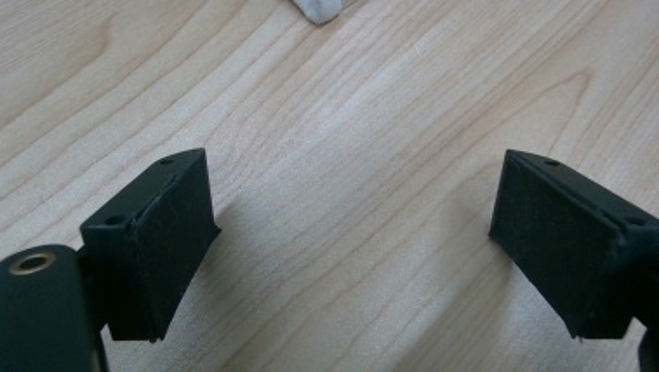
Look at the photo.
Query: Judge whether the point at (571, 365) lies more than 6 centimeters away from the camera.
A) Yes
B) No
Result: A
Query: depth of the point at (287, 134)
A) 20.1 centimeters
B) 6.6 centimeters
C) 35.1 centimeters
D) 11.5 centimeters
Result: D
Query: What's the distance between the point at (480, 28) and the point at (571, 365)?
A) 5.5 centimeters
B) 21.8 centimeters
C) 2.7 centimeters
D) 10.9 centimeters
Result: D
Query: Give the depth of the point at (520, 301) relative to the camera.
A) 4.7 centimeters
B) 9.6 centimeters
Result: B
